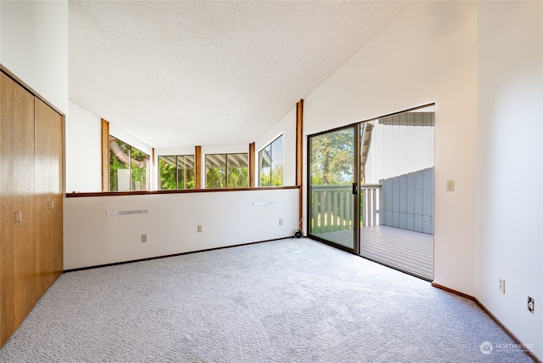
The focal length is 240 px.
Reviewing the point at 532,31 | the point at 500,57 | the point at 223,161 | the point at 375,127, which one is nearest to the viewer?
the point at 532,31

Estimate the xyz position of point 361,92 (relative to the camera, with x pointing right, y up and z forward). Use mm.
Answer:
(1260, 1255, 3330)

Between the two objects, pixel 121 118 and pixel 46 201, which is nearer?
pixel 46 201

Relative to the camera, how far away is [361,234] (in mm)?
4781

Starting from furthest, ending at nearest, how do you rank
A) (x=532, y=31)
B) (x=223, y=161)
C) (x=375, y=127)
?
(x=223, y=161), (x=375, y=127), (x=532, y=31)

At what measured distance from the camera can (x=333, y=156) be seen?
405cm

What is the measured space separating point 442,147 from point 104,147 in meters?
6.69

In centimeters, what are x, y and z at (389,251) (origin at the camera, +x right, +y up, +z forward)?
(185, -108, 369)

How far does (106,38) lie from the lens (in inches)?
116

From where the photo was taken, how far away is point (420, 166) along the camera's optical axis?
4965mm

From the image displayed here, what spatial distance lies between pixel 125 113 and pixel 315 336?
5.84 meters

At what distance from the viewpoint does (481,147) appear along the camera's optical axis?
2072 millimetres

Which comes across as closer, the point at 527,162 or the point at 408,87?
the point at 527,162

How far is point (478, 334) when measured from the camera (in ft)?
5.64

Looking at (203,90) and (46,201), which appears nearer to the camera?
(46,201)

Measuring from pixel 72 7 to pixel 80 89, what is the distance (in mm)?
2132

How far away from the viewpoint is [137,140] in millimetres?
7934

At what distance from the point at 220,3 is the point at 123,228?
2.99m

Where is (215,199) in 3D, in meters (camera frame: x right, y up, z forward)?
(-0.91, -0.29, 3.83)

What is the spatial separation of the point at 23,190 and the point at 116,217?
1303 millimetres

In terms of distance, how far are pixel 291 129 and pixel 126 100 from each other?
11.2ft

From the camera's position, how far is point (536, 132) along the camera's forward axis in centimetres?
150

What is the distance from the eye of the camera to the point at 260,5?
8.43 feet
